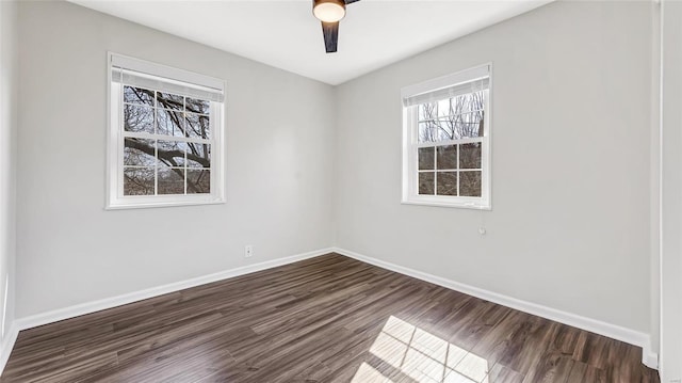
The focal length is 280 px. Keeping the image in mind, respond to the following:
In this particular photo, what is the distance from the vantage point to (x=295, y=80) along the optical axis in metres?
3.83

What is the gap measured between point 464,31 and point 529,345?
8.94 feet

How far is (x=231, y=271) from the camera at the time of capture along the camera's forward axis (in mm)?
3242

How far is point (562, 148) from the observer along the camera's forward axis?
2213mm

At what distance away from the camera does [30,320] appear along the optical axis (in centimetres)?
214

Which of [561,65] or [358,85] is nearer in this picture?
[561,65]

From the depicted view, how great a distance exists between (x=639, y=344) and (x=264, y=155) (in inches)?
147

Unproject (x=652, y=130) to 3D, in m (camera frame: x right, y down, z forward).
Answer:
(2.00, -0.39, 1.78)

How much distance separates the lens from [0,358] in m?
1.68

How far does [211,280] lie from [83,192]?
56.1 inches

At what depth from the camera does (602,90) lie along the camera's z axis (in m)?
2.03

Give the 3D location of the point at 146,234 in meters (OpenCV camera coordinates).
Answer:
(-1.87, 0.41, 2.67)

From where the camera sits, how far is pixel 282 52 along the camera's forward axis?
3180 millimetres

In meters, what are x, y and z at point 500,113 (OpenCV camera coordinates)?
(1.47, -0.72, 2.56)

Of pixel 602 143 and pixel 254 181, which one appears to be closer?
pixel 602 143

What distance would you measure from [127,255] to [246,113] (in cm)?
191

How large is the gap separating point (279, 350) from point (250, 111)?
2.63m

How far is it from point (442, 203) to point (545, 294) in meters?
1.19

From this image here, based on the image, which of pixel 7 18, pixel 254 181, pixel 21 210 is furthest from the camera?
pixel 254 181

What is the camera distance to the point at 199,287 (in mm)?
2936

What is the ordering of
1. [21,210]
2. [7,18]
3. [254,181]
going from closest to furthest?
[7,18]
[21,210]
[254,181]

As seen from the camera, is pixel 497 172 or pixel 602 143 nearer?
pixel 602 143

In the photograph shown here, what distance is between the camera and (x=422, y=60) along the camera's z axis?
124 inches
